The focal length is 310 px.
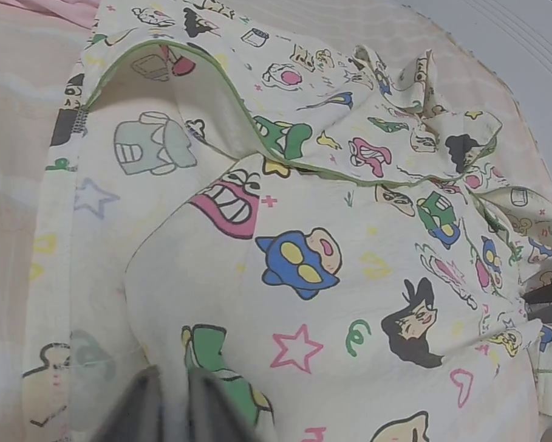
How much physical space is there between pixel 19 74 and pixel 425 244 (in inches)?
11.35

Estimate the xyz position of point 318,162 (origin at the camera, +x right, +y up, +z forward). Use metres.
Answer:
(0.027, 0.036, 0.197)

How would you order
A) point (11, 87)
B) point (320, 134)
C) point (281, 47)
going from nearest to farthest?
point (11, 87) → point (320, 134) → point (281, 47)

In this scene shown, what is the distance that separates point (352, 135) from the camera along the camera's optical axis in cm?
27.0

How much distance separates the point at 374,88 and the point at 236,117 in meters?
0.28

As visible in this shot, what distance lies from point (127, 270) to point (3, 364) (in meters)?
0.06

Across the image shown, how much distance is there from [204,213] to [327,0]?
0.81 meters

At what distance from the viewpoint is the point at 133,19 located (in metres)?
0.21

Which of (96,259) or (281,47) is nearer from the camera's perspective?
(96,259)

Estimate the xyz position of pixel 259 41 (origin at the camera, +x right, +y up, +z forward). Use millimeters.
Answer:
(-9, 189, 308)

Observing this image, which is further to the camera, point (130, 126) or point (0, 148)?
point (130, 126)

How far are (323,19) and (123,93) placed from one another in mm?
575

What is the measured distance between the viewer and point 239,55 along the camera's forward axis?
27.1 cm

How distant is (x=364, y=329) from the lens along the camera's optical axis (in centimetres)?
14.4

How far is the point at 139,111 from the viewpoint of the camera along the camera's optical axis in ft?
0.52

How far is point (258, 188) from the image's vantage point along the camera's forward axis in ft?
0.51

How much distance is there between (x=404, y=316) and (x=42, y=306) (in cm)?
16.6

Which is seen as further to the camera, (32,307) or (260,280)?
(260,280)

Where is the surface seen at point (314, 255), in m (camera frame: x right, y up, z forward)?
(0.019, -0.016, 0.156)

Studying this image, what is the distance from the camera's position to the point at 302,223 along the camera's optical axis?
16.4 cm

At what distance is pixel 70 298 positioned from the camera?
94 mm

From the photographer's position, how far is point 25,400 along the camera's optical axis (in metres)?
0.07

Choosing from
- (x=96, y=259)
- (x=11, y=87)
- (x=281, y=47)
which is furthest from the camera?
(x=281, y=47)
